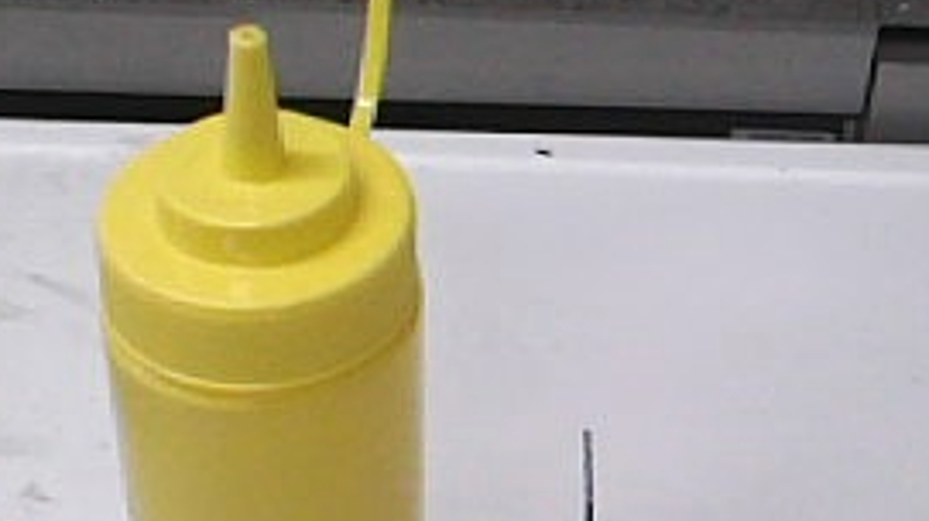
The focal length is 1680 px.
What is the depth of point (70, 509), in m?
0.466
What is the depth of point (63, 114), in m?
0.614
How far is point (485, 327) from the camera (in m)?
0.531
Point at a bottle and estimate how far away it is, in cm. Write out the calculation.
Position in the image: (251, 234)
Edges: (105, 315), (420, 310)
Apparent size = √((420 − 105)² + (315 − 310)²) = 315 px
Actual size ≈ 5.9 cm
Depth = focal length × actual size ÷ apparent size = 1680 × 5.9 ÷ 315 = 31.5 cm
